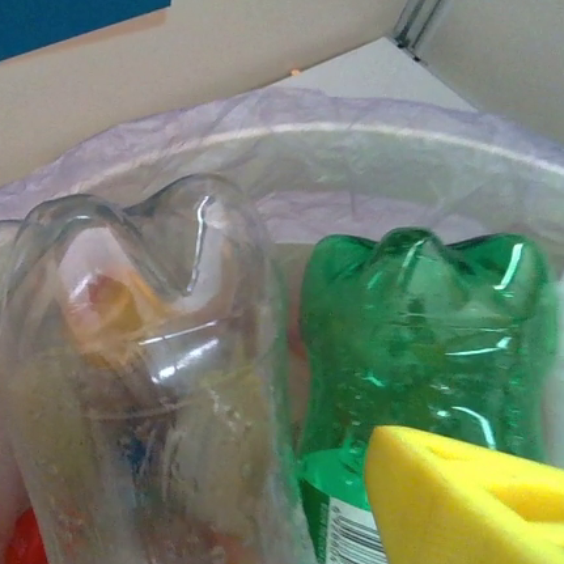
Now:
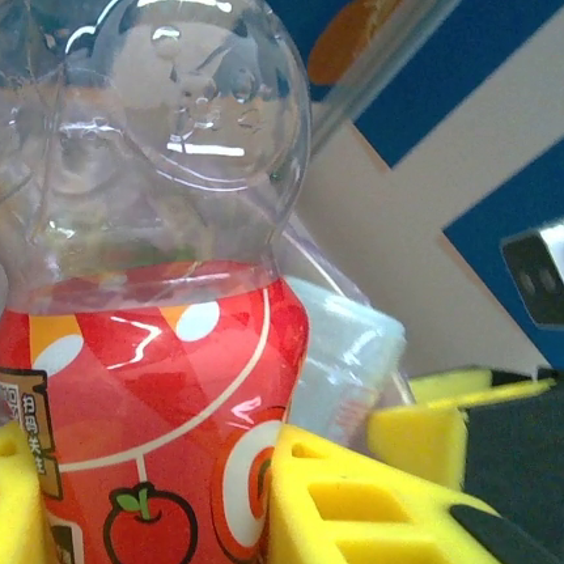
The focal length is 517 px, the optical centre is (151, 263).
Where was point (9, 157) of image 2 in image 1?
moved
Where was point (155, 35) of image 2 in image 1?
moved
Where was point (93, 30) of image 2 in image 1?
moved
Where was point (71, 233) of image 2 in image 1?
moved
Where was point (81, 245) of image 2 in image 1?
moved
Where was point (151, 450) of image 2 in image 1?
out of view
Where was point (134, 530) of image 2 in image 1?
moved
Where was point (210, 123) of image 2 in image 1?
moved
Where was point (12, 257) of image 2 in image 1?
moved
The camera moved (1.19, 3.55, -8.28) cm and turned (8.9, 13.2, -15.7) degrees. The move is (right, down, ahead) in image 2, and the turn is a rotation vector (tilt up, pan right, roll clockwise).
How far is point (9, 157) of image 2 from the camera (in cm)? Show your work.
Same point in image 1: it moved, so can't triangulate
Depth ≈ 8.3 cm
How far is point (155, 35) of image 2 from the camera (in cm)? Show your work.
Same point in image 1: it moved, so can't triangulate
Depth ≈ 8.0 cm
